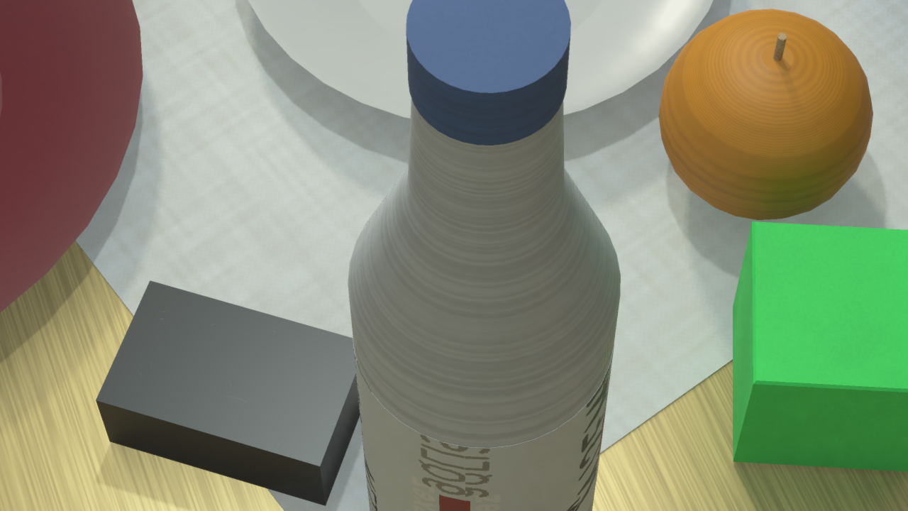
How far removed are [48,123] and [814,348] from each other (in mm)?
242

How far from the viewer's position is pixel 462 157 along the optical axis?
15.58 inches

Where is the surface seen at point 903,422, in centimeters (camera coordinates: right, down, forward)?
(12.0, 4.5, 56.3)

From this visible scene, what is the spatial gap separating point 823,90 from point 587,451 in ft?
0.487

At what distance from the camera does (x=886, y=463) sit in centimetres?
58.5

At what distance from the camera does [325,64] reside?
64.1 centimetres

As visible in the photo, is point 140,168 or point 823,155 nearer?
point 823,155

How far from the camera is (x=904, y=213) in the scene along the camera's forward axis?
63.3 centimetres

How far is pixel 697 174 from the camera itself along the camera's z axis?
0.604 metres

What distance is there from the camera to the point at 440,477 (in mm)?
486

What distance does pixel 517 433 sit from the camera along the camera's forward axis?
18.26 inches

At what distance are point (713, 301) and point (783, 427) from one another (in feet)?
0.194

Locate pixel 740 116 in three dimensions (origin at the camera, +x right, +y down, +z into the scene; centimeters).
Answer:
(8.0, -3.9, 58.9)

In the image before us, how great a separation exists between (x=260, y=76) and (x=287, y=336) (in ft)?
0.362

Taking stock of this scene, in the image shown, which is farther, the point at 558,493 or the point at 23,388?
the point at 23,388

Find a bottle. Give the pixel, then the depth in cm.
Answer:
[484,279], 42.6 cm

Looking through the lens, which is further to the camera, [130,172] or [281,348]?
[130,172]

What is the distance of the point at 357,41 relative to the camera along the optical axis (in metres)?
0.653
